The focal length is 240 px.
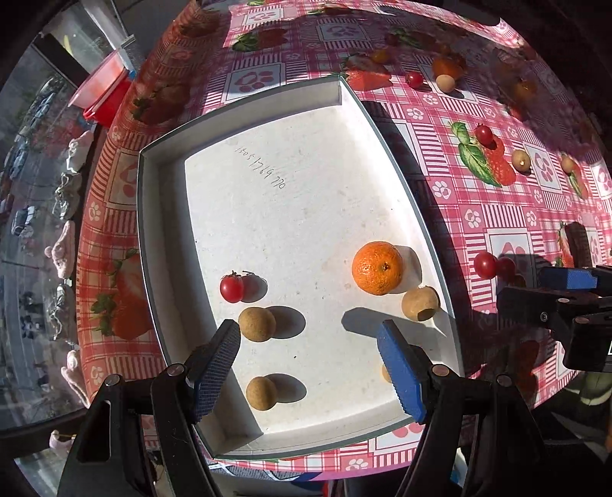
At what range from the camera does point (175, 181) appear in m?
0.196

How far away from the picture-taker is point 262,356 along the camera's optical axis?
171mm

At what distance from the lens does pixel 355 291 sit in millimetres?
174

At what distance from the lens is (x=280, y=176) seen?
0.189 meters

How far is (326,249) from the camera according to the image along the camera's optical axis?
0.588ft

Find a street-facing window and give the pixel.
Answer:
(34, 161)

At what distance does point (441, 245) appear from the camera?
0.177 m

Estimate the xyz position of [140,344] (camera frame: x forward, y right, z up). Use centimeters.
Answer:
(17.4, -16.0, -7.9)

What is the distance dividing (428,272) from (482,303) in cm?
7.5

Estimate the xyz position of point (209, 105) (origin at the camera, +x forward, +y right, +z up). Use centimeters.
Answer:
(21.5, -11.6, 18.1)

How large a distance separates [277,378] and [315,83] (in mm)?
256

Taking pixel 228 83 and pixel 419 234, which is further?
pixel 228 83

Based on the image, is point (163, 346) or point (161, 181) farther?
point (161, 181)

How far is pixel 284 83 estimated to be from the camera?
0.697ft

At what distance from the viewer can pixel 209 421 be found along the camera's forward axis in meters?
0.152

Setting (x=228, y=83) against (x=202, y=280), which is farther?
(x=228, y=83)

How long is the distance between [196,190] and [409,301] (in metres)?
0.201

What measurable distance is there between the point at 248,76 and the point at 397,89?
7.05 inches
